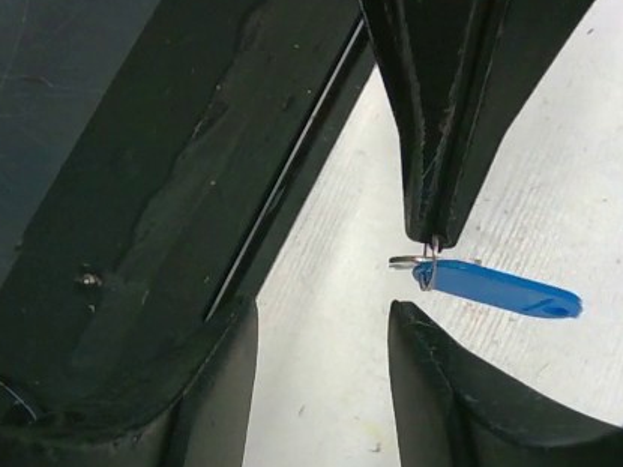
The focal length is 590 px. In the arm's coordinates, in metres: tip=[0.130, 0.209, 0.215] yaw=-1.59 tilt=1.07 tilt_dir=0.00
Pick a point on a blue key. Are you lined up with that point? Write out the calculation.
Blue key: pixel (451, 272)
Going straight down, the gripper lands at: (338, 344)
Error right in the image ≈ 0.035 m
Error up in the image ≈ 0.012 m
Image right, in the arm's axes = (cos(yaw), sin(yaw)) = (cos(-1.59), sin(-1.59)) = (-0.019, -1.000)
Image up, in the arm's axes = (-sin(yaw), cos(yaw)) = (1.000, -0.019)
Move = error right × image right + error up × image up = 0.035 × (-0.019, -1.000) + 0.012 × (1.000, -0.019) = (0.011, -0.035) m
Goal = tip + move = (0.130, 0.209) + (0.011, -0.035) = (0.141, 0.174) m
Length of the move = √(0.011² + (-0.035)²) = 0.037 m
Lined up (within 0.02 m)? 0.037 ≥ 0.02, so no
